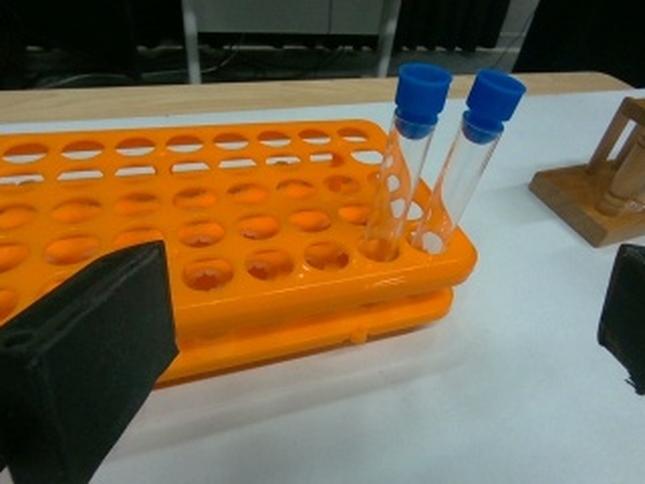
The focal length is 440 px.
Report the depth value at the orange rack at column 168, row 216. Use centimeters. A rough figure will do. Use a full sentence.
Relative to the camera, the orange rack at column 168, row 216 sits at a depth of 18 cm.

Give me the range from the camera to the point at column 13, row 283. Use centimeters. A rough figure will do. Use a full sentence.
Looking through the camera, the point at column 13, row 283 is about 15 cm away.

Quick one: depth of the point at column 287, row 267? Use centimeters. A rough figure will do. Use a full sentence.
The point at column 287, row 267 has a depth from the camera of 17 cm.

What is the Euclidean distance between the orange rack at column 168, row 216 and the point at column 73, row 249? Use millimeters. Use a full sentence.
The actual distance between the orange rack at column 168, row 216 and the point at column 73, row 249 is close to 35 mm.

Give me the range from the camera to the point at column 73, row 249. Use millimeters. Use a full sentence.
The point at column 73, row 249 is at a depth of 167 mm.

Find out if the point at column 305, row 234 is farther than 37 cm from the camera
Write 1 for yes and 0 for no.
0

